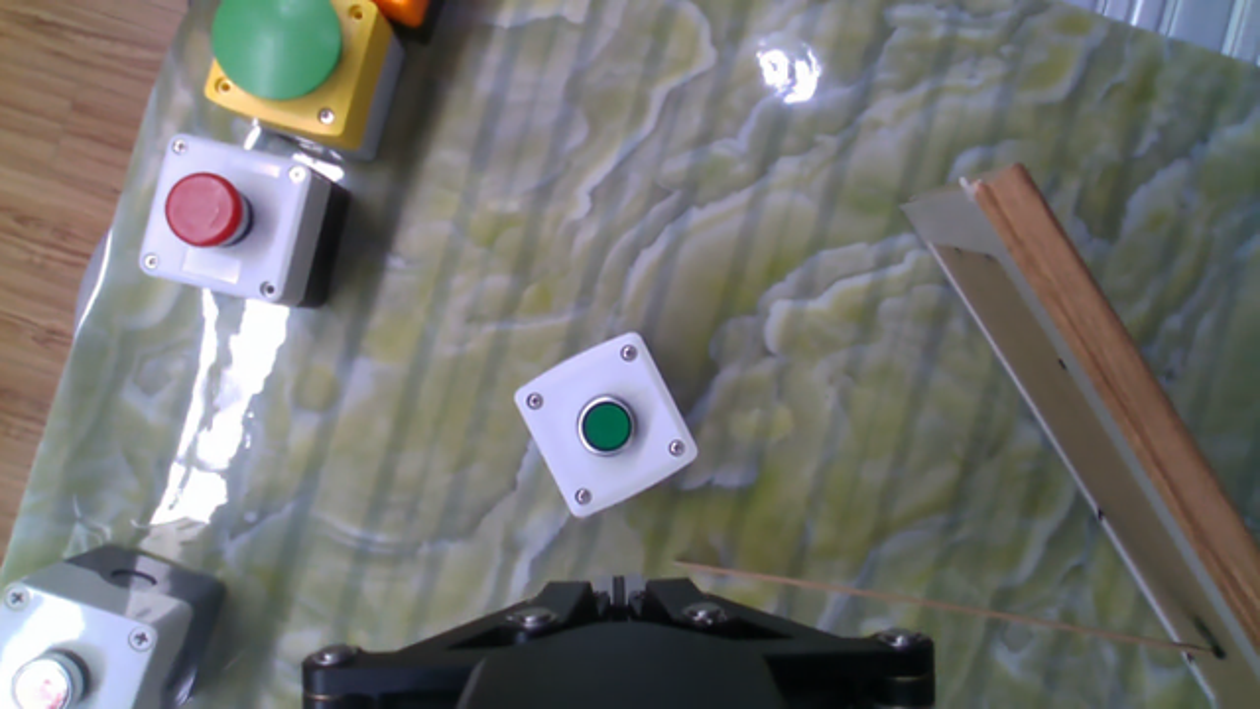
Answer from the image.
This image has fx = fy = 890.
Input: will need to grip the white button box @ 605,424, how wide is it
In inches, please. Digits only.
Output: 2.7
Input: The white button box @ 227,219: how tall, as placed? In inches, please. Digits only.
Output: 3.6
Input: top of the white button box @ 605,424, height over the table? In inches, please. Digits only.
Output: 3.4
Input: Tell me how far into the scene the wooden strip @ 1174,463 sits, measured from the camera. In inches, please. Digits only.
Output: 10.3
